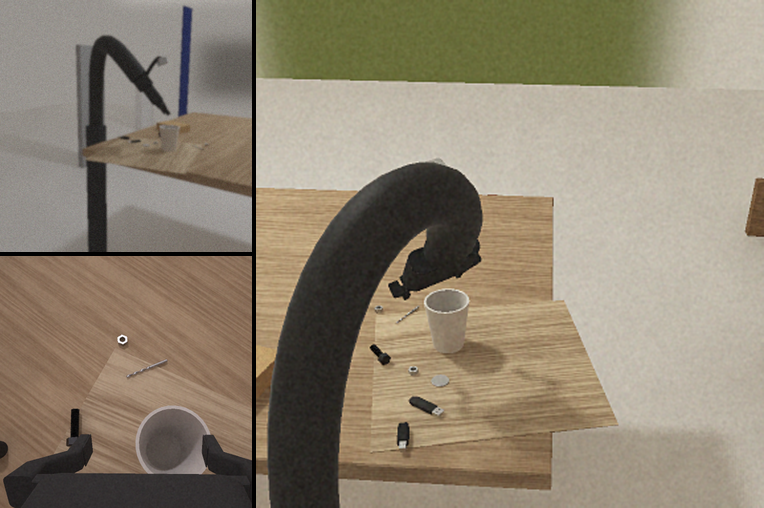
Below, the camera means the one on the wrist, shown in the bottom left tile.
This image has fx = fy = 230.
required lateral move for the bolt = left
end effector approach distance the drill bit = 160 mm
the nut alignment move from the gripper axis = left: 46 mm, up: 50 mm
